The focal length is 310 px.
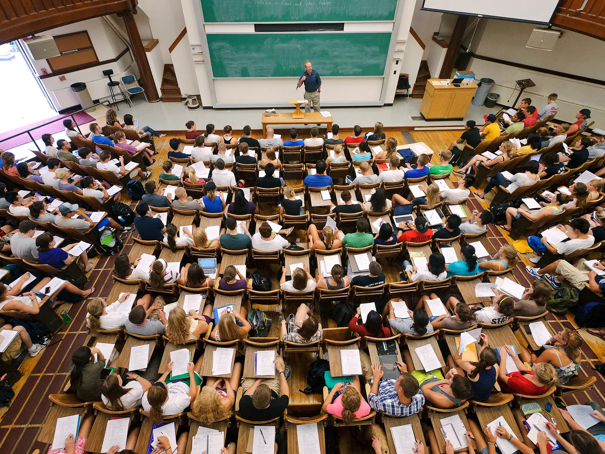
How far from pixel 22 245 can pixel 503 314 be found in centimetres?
689

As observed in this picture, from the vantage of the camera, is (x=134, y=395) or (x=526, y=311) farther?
(x=526, y=311)

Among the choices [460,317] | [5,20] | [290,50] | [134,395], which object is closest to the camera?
[134,395]

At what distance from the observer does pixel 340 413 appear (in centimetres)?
318

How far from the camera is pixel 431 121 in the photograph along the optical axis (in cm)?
1012

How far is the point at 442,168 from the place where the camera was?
6.50 metres

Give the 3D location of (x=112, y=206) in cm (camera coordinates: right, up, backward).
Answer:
(-386, 42, -617)

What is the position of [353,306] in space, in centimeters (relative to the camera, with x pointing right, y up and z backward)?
(75, -118, -463)

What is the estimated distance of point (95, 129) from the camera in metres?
7.21

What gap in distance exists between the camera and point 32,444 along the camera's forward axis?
3648mm

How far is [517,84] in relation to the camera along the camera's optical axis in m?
9.89

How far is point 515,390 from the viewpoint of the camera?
348cm

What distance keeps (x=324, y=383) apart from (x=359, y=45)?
9413 mm

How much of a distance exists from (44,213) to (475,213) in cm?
747

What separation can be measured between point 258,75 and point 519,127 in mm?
7416

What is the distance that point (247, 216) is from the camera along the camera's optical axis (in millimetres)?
5191

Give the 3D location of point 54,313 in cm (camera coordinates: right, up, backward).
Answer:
(-376, -131, -457)

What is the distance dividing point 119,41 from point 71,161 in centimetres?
652

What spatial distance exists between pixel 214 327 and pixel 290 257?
4.93 feet

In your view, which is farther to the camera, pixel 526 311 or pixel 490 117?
pixel 490 117

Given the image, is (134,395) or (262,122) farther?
(262,122)

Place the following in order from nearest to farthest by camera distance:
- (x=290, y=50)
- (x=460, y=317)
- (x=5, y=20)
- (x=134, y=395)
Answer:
(x=134, y=395) < (x=460, y=317) < (x=5, y=20) < (x=290, y=50)

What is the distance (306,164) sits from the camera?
6.77 meters
